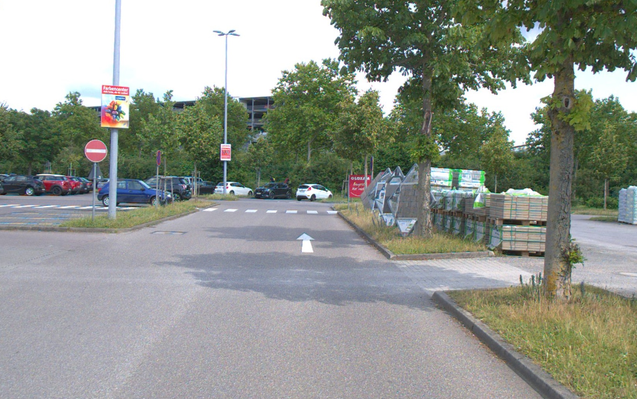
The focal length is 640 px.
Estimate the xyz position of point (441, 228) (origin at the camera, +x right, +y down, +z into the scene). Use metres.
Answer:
(3.26, 0.73, 16.94)

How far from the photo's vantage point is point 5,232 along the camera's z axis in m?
16.6

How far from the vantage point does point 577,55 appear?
23.0ft

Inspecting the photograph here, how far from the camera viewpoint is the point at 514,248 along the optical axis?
1280cm

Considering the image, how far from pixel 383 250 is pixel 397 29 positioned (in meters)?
4.53

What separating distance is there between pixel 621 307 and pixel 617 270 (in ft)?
18.2

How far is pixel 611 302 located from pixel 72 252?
34.2ft

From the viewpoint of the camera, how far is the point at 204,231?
18.5 metres

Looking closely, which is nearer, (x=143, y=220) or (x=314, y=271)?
(x=314, y=271)

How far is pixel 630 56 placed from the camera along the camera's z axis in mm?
7643

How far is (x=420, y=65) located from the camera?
14.8 metres

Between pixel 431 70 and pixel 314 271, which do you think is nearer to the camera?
pixel 314 271

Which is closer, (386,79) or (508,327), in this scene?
(508,327)

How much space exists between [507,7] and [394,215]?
36.5ft

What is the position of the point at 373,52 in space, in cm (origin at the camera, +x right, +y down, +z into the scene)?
(128, -325, 1467)

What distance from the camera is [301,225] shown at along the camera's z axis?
70.2 ft

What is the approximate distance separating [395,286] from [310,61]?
71145mm

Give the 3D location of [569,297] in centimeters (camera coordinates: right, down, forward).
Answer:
(269, 100, 689)

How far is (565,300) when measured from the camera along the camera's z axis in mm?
6788

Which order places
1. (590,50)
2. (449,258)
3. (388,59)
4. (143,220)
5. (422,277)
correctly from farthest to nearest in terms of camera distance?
(143,220), (388,59), (449,258), (422,277), (590,50)

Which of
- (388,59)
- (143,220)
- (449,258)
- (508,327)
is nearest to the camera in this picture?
(508,327)

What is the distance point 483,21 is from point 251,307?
4.45 m

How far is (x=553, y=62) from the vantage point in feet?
22.6
